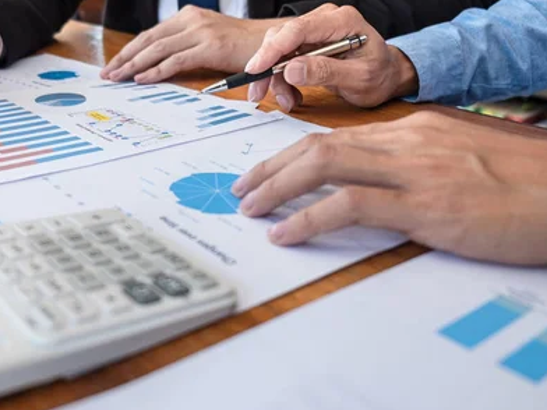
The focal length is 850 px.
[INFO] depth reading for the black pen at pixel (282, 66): 0.547 meters.
